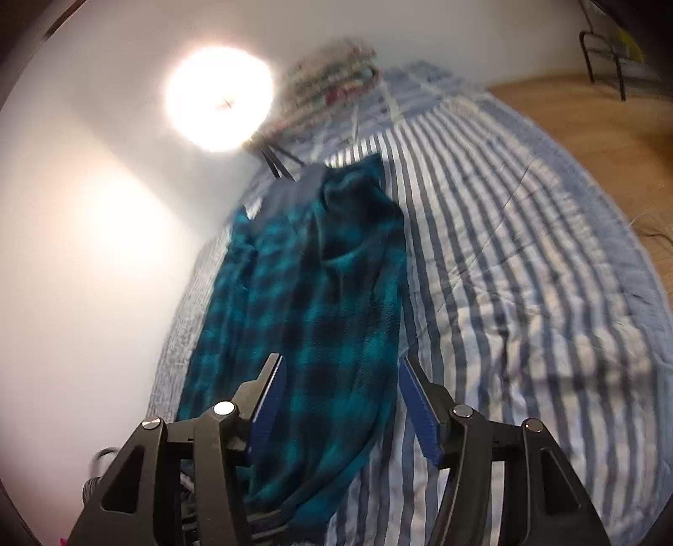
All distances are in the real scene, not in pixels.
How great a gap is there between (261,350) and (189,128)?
0.728 metres

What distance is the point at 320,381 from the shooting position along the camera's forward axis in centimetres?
25.5

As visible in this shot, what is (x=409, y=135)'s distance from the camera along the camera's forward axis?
46.1cm

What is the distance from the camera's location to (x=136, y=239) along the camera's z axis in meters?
0.628

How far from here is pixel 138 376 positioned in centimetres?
54.8

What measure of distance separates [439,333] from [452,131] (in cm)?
39.5

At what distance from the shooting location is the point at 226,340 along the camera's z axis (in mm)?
386

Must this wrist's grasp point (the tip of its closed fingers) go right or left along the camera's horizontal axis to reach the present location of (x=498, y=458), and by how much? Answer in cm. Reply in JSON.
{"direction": "right", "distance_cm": 4.9}

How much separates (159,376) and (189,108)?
79.2cm

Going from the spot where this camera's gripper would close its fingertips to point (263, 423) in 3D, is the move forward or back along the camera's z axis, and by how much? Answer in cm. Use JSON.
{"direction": "back", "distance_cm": 4.9}

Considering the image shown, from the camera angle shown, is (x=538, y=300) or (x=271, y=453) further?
(x=271, y=453)

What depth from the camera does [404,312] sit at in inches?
10.30

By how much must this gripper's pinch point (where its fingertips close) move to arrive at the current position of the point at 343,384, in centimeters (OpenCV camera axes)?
(0.4, 5.8, 11.6)

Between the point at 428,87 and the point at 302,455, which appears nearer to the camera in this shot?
the point at 302,455

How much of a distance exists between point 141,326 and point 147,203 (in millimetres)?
415

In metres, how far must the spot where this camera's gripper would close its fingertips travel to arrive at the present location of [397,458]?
0.131

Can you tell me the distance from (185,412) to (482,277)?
47.4 centimetres

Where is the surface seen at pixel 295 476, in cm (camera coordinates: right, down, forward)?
(-4.3, 18.7, 20.8)

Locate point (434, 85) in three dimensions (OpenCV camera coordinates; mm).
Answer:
(318, -685, 618)

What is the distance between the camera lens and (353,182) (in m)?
0.325

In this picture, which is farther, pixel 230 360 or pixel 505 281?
pixel 230 360

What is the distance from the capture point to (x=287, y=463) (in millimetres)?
218

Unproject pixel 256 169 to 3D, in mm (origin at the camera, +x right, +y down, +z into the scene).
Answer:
(-418, -611, 1162)

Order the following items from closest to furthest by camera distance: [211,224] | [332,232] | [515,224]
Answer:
[515,224] → [332,232] → [211,224]

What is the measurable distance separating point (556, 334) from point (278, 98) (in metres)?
1.288

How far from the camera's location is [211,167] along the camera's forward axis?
3.052 feet

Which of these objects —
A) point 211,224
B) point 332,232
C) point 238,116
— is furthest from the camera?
point 211,224
